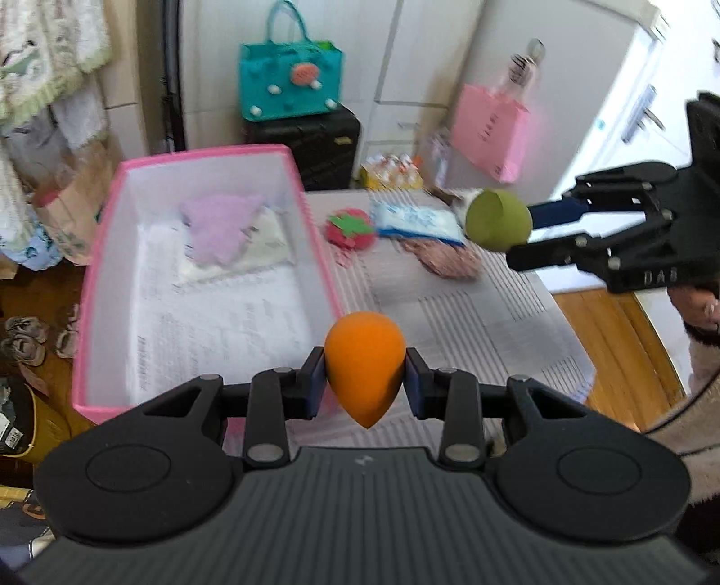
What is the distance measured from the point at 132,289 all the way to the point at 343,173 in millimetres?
841

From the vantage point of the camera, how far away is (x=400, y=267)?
418 millimetres

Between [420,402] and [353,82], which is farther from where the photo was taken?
[353,82]

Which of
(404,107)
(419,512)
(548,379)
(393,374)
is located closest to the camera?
(419,512)

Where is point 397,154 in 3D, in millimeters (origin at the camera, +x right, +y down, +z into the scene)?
(146, -521, 1345)

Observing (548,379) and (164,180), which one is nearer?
(164,180)

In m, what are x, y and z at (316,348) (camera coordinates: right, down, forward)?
(-0.020, 0.031, 0.142)

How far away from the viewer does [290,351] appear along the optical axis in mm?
314

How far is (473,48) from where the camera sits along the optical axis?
3.329 feet

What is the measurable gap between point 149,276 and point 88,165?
0.762 meters

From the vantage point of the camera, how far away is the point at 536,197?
918mm

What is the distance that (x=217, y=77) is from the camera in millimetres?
807

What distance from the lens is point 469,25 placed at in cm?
93.7

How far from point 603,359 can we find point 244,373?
4.933ft

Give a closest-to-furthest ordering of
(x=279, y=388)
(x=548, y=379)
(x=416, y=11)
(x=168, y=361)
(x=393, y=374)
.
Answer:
(x=279, y=388) → (x=393, y=374) → (x=168, y=361) → (x=548, y=379) → (x=416, y=11)

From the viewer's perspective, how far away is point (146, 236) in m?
0.356

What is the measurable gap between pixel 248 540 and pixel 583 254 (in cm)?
18.5

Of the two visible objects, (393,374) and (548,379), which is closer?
(393,374)

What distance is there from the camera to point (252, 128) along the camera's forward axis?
83.5cm

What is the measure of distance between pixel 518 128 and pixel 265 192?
815 millimetres

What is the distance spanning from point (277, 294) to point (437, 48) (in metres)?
1.122

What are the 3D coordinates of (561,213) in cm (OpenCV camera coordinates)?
(13.3, -4.3, 19.3)

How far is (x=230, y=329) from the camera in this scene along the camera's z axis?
1.028 ft
